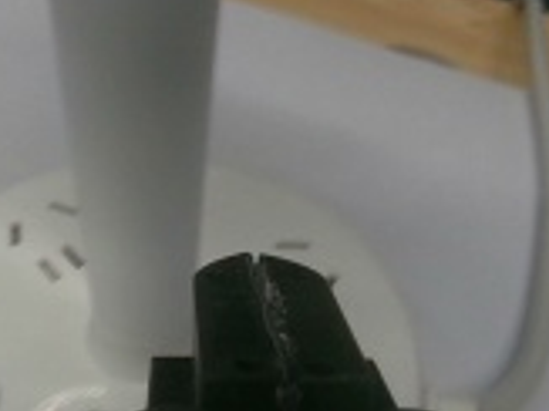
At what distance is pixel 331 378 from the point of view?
0.256ft

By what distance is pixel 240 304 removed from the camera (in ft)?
0.31

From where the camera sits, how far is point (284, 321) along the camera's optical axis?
9.0cm

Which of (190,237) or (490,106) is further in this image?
(490,106)

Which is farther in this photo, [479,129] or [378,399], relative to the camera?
[479,129]

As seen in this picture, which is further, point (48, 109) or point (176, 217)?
point (48, 109)

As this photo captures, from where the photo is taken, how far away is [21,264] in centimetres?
16.1

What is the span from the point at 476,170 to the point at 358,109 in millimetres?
46

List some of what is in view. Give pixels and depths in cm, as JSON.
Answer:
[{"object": "stem", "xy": [133, 92], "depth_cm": 10.0}]

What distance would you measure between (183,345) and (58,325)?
0.03 metres

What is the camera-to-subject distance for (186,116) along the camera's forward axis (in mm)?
106

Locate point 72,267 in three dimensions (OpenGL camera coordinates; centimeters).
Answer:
(-4.6, -1.4, -16.2)

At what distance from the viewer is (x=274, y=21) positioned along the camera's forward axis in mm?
303

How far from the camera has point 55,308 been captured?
15.4 cm

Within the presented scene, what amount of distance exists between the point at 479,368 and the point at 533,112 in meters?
0.12

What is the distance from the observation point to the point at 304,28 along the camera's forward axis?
0.989ft

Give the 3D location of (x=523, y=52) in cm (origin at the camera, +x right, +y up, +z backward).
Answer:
(10.6, 6.5, -34.1)

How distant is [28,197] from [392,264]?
105 millimetres
